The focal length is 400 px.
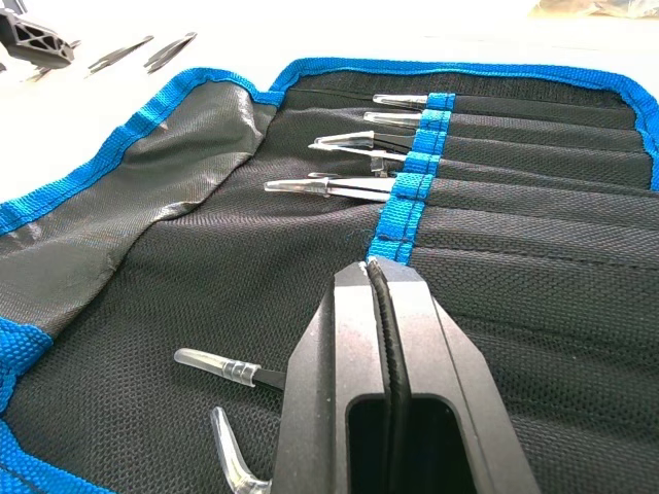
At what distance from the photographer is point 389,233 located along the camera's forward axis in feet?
0.38

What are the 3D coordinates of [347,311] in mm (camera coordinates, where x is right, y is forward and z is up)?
(3, 73, -12)

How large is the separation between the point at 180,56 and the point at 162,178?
0.520 feet

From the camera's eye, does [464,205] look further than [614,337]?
Yes

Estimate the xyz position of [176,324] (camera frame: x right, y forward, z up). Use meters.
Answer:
(-0.046, 0.121, -0.024)

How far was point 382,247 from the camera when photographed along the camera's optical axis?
0.12m

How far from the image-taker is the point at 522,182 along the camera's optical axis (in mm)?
131

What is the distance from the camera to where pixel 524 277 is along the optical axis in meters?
0.10

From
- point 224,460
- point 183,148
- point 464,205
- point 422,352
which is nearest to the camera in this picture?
point 422,352

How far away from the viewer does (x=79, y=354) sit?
11.4 centimetres

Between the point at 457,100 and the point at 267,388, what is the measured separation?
146 mm

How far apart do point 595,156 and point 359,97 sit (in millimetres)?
105

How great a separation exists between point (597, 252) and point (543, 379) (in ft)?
0.12

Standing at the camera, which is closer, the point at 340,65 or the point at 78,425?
the point at 78,425

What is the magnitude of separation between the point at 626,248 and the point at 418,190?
58mm

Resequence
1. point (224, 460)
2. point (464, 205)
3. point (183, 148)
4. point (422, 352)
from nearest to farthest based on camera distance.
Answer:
point (422, 352) < point (224, 460) < point (464, 205) < point (183, 148)

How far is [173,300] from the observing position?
4.96 inches

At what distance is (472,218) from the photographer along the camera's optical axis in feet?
0.39

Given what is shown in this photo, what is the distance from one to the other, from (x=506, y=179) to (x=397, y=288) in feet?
0.25

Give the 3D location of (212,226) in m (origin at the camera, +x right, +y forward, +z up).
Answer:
(-0.040, 0.136, 0.006)

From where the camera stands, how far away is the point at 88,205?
163mm

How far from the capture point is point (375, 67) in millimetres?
200

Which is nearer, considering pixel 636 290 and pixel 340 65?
pixel 636 290
